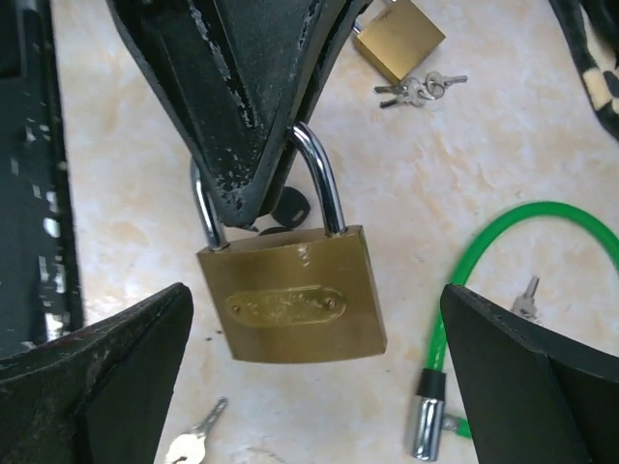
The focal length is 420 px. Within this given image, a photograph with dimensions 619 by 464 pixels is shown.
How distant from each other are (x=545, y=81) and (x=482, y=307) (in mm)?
357

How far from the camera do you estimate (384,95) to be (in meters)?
0.335

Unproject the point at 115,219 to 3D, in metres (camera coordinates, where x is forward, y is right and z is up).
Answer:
(0.271, -0.122, 0.008)

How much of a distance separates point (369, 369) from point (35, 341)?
208 millimetres

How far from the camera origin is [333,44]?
0.133 meters

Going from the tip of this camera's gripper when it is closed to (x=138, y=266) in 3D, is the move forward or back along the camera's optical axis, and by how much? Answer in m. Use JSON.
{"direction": "forward", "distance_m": 0.120}

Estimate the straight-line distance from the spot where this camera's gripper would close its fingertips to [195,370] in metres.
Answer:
0.153

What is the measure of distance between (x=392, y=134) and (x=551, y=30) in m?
0.220

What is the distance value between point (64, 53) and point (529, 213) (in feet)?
1.195

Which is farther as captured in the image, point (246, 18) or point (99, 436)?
point (246, 18)

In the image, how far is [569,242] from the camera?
1.159ft

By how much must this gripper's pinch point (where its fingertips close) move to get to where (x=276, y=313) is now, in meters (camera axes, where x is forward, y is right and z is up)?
(0.007, -0.016, -0.009)

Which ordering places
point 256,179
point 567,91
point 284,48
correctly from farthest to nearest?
point 567,91, point 256,179, point 284,48

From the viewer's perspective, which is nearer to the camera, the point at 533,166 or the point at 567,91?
the point at 533,166

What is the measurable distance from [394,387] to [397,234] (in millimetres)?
111

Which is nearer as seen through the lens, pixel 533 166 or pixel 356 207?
pixel 356 207

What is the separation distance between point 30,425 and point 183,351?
7.4 centimetres

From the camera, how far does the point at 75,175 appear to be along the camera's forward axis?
27.0 centimetres

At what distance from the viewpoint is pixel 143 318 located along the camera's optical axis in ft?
0.363

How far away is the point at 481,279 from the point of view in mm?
325

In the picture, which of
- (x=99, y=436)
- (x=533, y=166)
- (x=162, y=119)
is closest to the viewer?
(x=99, y=436)

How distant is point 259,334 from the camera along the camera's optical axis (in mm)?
162

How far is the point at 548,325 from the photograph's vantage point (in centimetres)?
33.3

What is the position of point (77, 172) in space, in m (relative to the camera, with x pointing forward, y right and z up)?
(0.271, -0.146, 0.038)

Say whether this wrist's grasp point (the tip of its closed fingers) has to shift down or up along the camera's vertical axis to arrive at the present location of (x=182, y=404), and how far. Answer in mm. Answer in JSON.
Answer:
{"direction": "down", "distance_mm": 85}

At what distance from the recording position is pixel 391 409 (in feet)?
0.948

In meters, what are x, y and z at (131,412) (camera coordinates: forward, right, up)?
(0.102, -0.043, -0.044)
